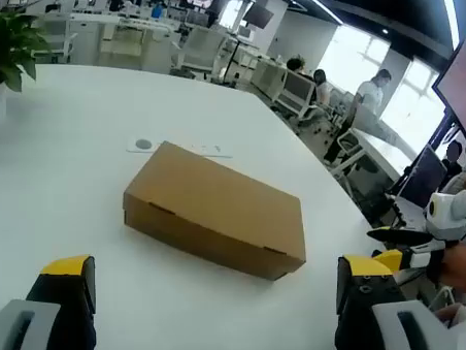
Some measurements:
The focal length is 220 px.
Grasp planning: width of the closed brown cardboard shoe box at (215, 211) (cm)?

16.6

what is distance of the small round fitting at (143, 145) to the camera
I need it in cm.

52.8

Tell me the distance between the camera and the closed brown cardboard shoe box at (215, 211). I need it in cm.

32.2

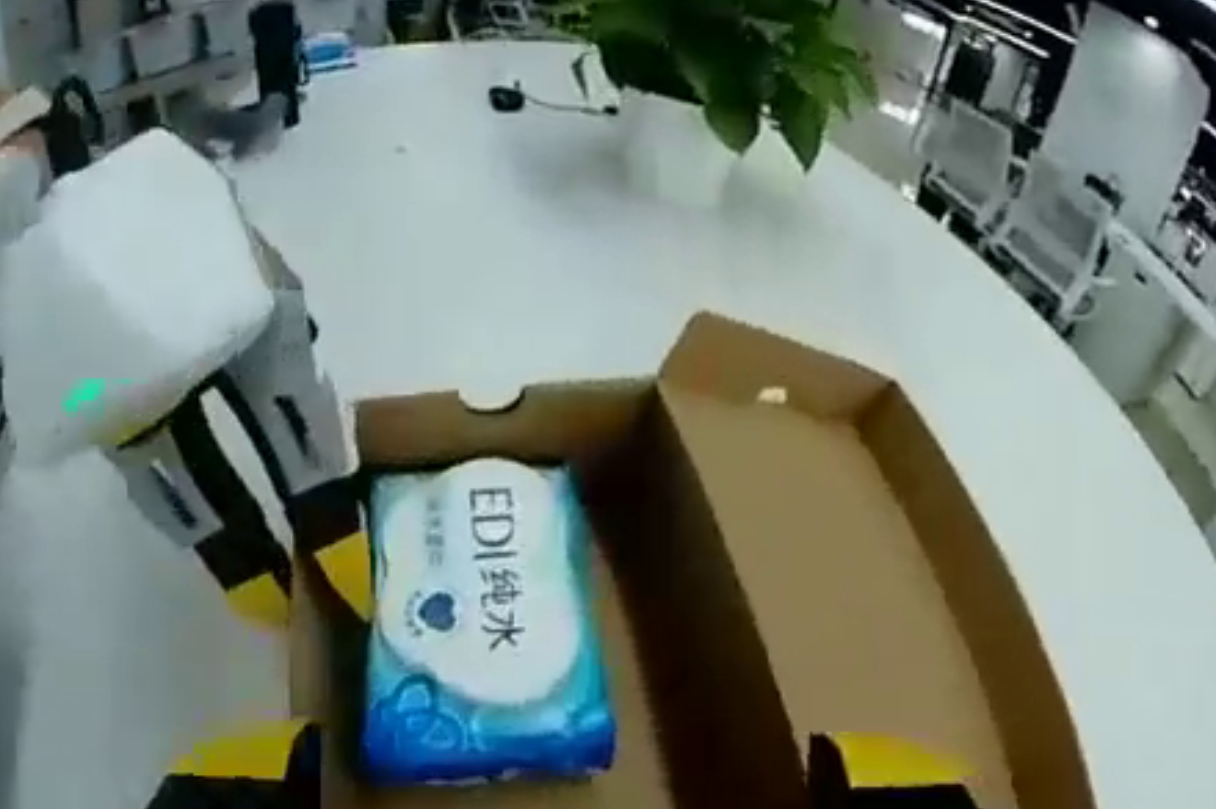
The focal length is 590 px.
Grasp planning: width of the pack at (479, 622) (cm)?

8.7

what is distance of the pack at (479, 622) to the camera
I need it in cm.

21.3

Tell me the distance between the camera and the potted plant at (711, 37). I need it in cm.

42.7

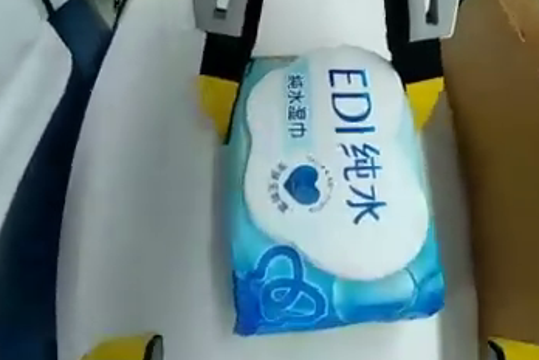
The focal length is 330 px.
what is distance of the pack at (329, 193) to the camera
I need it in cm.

12.4

